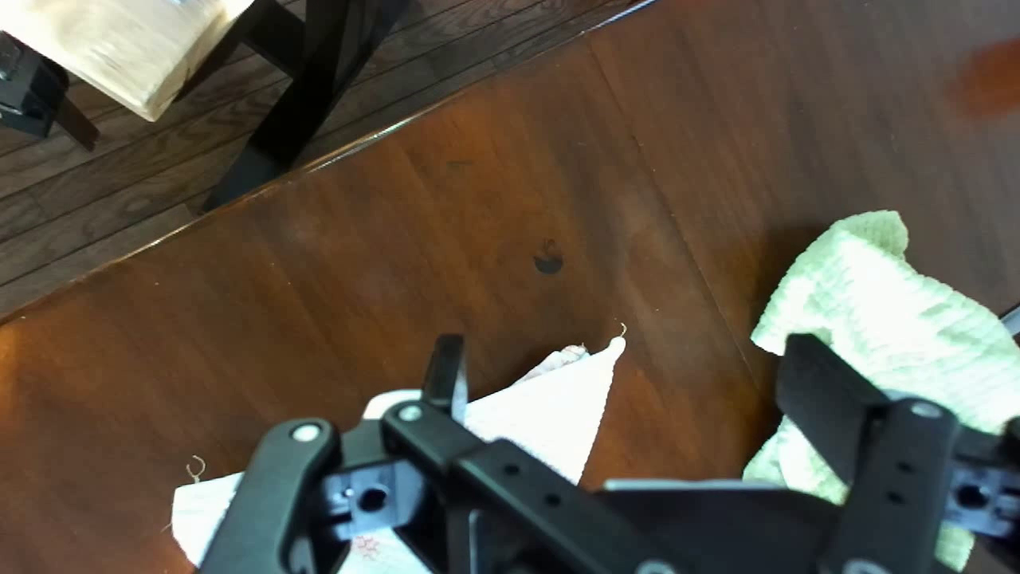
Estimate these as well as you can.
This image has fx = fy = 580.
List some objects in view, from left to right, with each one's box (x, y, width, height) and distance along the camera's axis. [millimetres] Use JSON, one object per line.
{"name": "black metal stand", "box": [0, 33, 98, 118], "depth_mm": 316}
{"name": "light wooden board", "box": [2, 0, 250, 121], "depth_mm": 284}
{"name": "white cloth", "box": [171, 336, 455, 238], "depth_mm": 346}
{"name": "black metal stand", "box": [203, 0, 204, 210], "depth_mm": 902}
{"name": "light green towel", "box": [744, 211, 276, 359], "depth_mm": 379}

